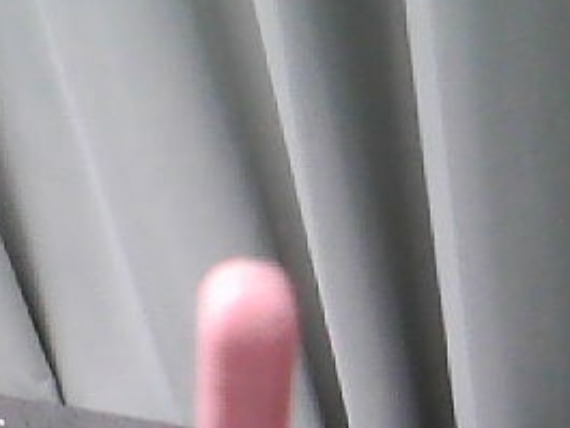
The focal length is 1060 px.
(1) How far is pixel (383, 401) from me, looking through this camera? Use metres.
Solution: about 0.581 m
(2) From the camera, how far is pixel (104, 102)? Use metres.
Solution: about 0.562 m
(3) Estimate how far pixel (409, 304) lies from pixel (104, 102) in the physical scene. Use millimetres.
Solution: about 196 mm
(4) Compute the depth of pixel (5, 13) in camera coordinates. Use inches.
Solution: about 23.4 in
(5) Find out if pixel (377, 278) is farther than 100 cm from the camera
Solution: no
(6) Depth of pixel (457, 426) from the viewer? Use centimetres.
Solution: about 57.8 cm
